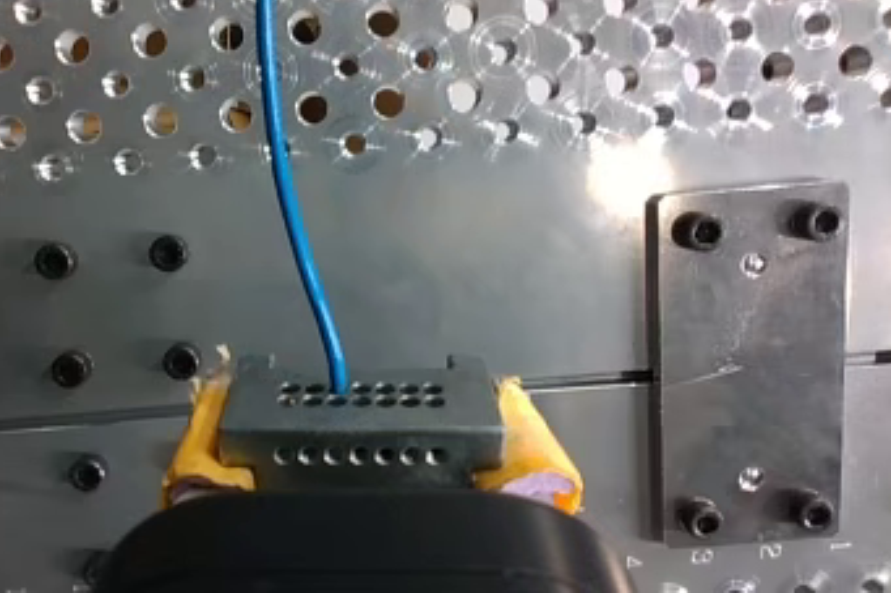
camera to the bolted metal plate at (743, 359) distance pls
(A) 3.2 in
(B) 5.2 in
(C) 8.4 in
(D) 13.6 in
(C)
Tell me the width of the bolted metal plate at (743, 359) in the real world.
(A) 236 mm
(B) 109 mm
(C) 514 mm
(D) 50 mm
(D)
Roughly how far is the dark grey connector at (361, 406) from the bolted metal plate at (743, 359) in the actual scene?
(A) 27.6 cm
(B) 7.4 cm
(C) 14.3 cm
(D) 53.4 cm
(C)
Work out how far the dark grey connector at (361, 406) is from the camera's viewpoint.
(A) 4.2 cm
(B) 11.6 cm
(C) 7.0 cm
(B)
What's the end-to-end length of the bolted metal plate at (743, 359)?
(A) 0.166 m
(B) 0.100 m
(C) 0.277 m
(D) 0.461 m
(B)
